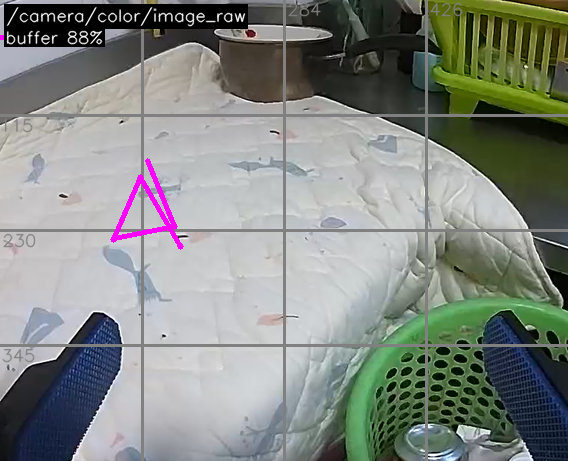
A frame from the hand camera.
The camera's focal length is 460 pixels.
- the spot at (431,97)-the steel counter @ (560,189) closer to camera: steel counter @ (560,189)
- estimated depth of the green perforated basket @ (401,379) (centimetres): 40.8
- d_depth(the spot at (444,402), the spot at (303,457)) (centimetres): 13.7
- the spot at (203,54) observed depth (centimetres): 77.7
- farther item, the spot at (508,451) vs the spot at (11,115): spot at (11,115)
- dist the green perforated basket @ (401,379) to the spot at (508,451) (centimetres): 15.0
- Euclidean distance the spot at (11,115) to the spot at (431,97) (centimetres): 63.2
